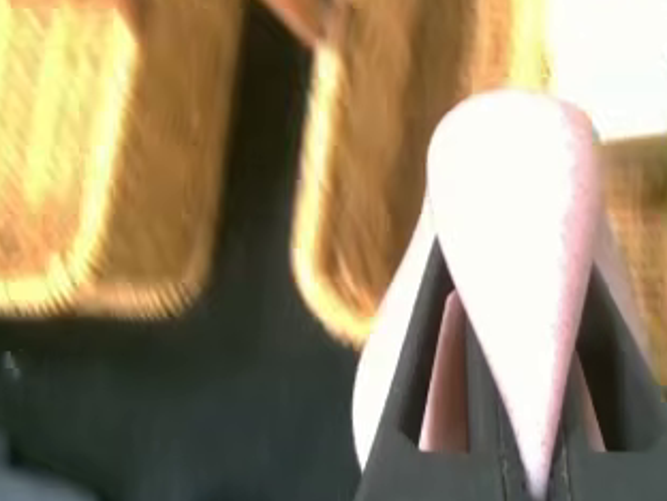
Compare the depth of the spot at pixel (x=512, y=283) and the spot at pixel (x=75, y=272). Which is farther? the spot at pixel (x=75, y=272)
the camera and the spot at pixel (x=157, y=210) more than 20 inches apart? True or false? false
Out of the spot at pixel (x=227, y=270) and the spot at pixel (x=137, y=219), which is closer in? the spot at pixel (x=137, y=219)
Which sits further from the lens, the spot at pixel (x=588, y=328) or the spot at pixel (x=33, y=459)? the spot at pixel (x=33, y=459)
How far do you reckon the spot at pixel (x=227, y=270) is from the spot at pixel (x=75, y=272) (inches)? 2.7 inches
